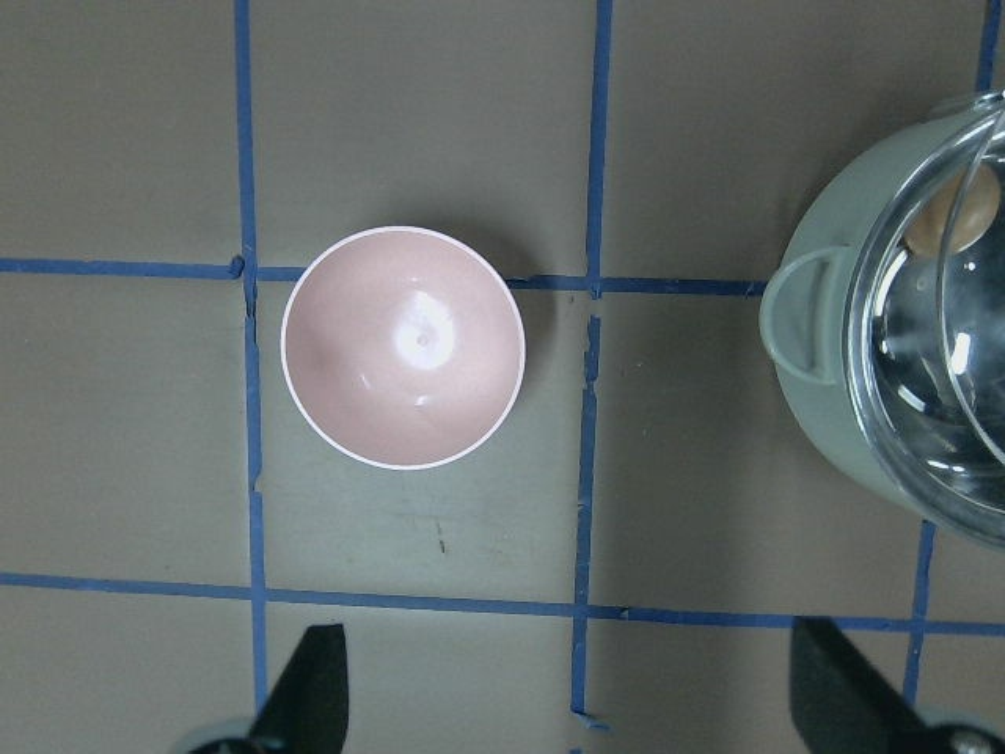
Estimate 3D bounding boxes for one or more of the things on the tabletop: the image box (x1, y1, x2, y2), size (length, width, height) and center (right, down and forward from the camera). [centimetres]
1. pink bowl: [281, 226, 526, 470], [14.9, 14.0, 7.5], [-5.9, -2.0, 47.8] cm

